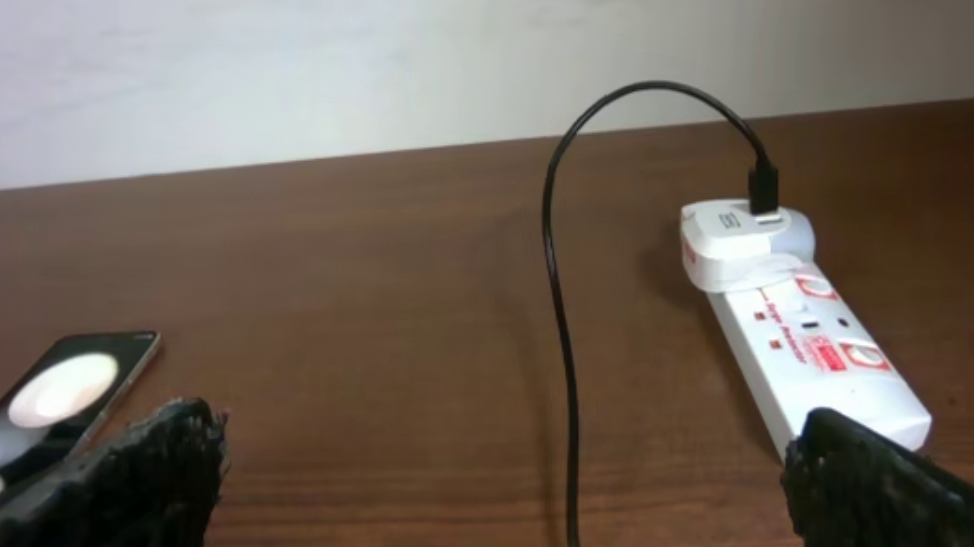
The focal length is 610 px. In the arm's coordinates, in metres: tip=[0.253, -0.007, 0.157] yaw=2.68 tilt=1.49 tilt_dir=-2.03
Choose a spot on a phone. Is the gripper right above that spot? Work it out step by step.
Phone: pixel (51, 411)
Going straight down, the gripper lands: below the picture
Offset right in the picture ≈ -0.276 m
Offset up in the picture ≈ 0.172 m
Picture right, in the arm's axes = (cos(yaw), sin(yaw)) = (cos(2.68), sin(2.68)) = (-0.895, 0.445)
Picture up, in the arm's axes = (-sin(yaw), cos(yaw)) = (-0.445, -0.895)
Move = offset right * picture right + offset up * picture up = -0.276 * (-0.895, 0.445) + 0.172 * (-0.445, -0.895) = (0.170, -0.277) m
Target = tip + move = (0.253, -0.007) + (0.170, -0.277) = (0.423, -0.284) m
Length of the move = sqrt(0.170^2 + (-0.277)^2) = 0.325 m
Lined up (within 0.02 m)? 0.325 >= 0.02, so no
